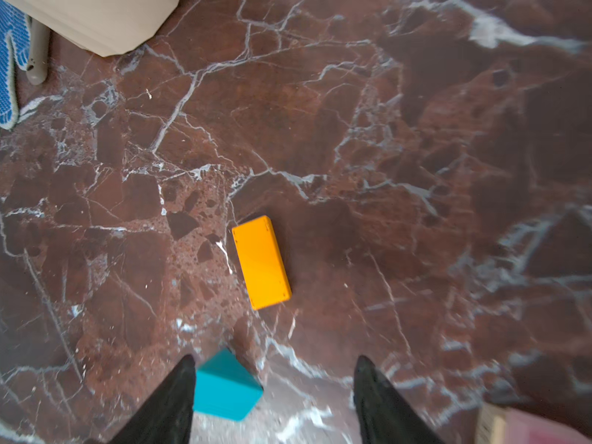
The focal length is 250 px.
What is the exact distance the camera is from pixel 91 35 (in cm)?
20.9

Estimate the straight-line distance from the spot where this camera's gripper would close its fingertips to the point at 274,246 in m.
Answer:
0.093

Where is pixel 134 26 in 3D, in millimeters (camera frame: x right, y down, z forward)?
(-149, -168, 218)

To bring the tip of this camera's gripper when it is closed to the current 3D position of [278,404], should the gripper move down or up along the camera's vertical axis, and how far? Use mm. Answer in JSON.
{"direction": "down", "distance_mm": 72}

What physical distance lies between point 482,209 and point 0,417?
0.443 m

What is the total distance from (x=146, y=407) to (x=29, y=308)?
0.272 metres

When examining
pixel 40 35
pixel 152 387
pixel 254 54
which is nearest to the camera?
pixel 152 387

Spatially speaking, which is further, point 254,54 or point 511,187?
point 254,54

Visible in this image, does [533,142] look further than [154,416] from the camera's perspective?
Yes

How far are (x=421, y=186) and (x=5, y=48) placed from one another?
47.3 cm

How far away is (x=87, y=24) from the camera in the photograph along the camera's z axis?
0.198 meters

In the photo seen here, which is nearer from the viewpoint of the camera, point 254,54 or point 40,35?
point 254,54

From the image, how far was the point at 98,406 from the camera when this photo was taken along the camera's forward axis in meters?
0.197

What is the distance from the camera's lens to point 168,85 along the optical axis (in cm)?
22.9

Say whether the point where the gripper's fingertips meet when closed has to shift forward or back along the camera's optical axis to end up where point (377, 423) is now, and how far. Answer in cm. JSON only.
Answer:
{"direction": "back", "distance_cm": 1.8}

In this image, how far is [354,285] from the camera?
0.182m

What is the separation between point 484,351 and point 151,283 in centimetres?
24.4

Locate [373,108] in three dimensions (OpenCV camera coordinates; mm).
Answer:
(57, -80, 197)

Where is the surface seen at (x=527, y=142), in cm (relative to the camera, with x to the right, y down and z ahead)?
(14.9, -4.8, 17.9)

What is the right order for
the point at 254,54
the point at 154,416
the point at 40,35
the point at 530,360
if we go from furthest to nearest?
1. the point at 40,35
2. the point at 254,54
3. the point at 530,360
4. the point at 154,416

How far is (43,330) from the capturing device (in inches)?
8.45

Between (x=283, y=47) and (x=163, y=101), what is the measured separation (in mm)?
119

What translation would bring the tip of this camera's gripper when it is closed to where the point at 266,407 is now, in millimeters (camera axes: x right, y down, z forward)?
(-12, 75, 86)

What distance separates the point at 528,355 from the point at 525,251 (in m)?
0.058

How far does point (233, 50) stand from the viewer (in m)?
0.223

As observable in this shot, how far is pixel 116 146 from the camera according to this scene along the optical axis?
0.229 m

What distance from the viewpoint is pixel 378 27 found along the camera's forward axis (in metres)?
0.204
